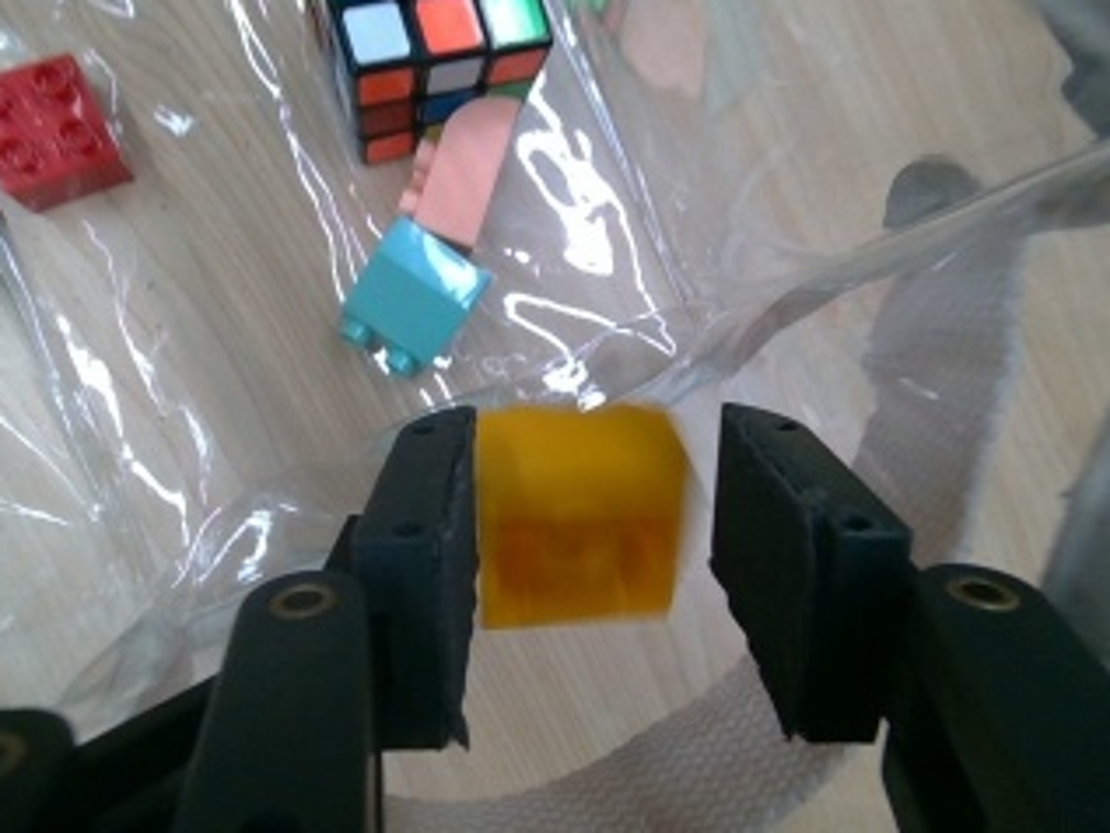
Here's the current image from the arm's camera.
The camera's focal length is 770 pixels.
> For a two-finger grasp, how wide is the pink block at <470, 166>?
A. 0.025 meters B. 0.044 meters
A
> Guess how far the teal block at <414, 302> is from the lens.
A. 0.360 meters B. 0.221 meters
B
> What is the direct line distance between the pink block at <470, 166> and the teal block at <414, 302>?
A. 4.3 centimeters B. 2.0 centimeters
A
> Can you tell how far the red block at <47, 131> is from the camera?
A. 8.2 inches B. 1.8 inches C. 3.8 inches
A
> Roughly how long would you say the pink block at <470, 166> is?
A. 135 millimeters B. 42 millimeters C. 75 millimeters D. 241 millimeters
B
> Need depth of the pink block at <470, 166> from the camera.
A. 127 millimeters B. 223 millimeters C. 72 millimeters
B
